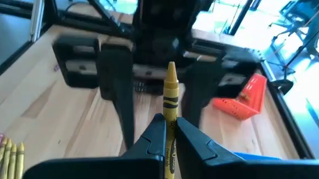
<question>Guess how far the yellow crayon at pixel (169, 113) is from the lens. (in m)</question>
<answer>0.097 metres</answer>
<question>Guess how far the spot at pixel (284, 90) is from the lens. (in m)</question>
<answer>0.570 metres</answer>
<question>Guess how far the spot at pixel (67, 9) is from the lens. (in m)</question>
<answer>0.655 metres</answer>
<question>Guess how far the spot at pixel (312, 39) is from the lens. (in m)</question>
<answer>2.377 metres</answer>
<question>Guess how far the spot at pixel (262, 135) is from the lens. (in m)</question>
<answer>0.436 metres</answer>
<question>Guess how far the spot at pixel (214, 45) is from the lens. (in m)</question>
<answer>0.654 metres</answer>
